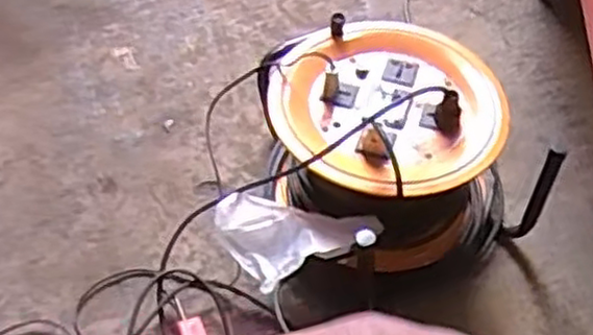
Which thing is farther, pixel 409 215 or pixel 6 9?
pixel 6 9

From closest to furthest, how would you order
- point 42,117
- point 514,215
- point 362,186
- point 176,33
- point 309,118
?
point 362,186 → point 309,118 → point 514,215 → point 42,117 → point 176,33

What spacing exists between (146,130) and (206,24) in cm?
26.0

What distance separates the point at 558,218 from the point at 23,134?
0.787 meters

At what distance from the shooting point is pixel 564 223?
102.9 centimetres

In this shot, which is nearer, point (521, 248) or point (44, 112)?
point (521, 248)

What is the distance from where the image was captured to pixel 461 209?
0.996 metres

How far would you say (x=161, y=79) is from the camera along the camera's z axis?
4.026ft

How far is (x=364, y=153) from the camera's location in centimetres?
87.1

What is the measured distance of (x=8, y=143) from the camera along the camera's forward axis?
113.8 centimetres

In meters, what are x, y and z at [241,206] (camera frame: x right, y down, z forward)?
(-0.066, 0.046, 0.912)

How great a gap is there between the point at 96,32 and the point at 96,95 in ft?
0.523

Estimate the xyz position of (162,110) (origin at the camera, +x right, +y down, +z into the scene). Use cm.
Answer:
(-20.7, -8.8, 117.4)

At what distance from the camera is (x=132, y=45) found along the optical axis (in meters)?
1.273

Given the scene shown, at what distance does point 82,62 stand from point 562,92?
2.553 ft

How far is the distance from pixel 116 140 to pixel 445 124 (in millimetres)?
501

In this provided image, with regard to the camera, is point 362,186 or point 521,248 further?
point 521,248

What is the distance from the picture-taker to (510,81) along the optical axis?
3.970 feet

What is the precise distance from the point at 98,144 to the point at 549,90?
0.708 m

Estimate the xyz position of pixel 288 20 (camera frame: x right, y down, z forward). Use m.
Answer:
(-0.015, -0.259, 1.337)

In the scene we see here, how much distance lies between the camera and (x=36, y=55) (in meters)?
1.271

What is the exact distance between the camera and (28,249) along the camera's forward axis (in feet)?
3.284

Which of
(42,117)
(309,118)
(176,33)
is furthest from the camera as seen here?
(176,33)
